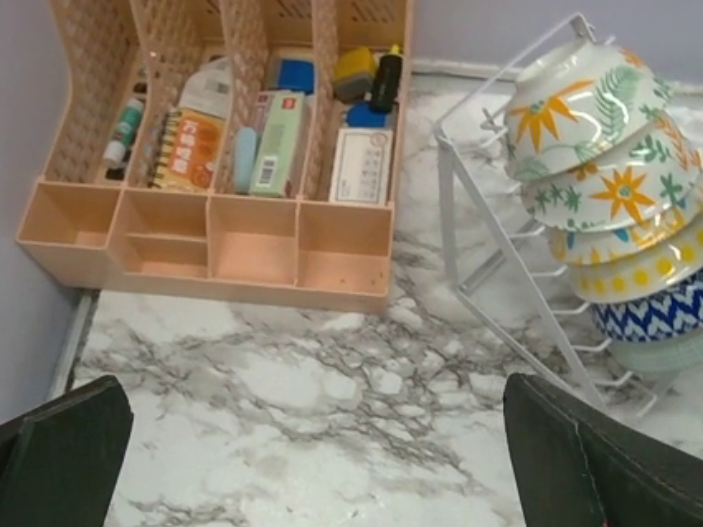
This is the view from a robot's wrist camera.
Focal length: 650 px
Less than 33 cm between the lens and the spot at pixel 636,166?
No
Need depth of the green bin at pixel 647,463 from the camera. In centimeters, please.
Not in view
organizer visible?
Yes
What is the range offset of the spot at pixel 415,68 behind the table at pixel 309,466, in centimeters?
20.5 cm
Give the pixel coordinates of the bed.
Can't see any bed
